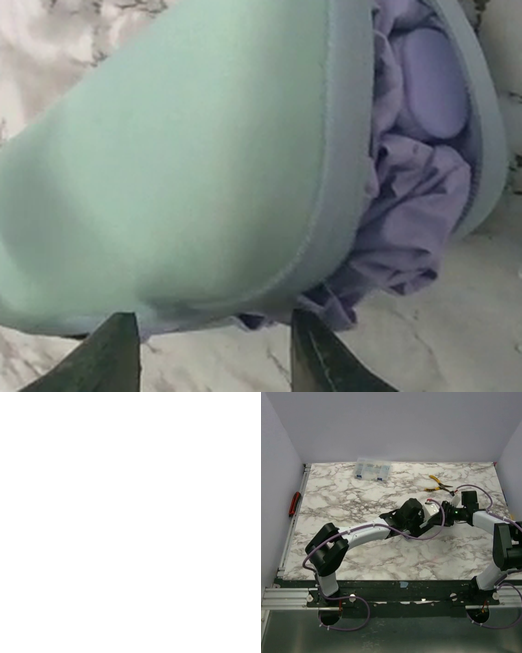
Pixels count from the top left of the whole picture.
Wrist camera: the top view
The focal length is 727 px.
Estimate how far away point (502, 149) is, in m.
0.137
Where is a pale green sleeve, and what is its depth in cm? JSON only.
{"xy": [185, 172], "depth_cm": 12.5}
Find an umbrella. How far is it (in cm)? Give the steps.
Location: (414, 137)
Edge pixels: (383, 289), (432, 11)
Span in the image = sqrt((432 - 383)^2 + (289 - 11)^2) = 282 px
Actual span ≈ 5.2 cm
Depth = focal length * actual span / span in the image = 727 * 5.2 / 282 = 13.4 cm
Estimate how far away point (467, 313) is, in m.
0.178
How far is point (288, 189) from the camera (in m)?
0.119
